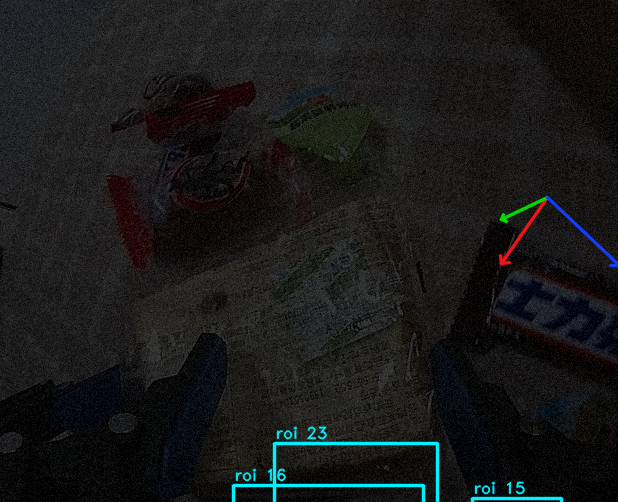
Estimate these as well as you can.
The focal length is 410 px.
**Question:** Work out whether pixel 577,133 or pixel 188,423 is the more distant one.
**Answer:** pixel 577,133

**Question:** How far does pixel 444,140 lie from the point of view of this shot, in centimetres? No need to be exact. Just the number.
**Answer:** 15

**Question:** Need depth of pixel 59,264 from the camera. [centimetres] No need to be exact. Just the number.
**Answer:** 25

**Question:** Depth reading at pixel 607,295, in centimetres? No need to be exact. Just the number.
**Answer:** 9

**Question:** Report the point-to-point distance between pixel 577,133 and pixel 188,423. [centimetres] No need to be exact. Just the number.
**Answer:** 16

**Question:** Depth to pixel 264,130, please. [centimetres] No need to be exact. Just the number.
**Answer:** 19

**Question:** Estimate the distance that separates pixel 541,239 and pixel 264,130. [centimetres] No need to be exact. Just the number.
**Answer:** 13

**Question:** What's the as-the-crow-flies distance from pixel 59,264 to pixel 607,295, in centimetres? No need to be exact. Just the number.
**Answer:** 31

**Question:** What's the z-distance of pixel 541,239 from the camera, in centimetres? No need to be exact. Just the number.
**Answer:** 12

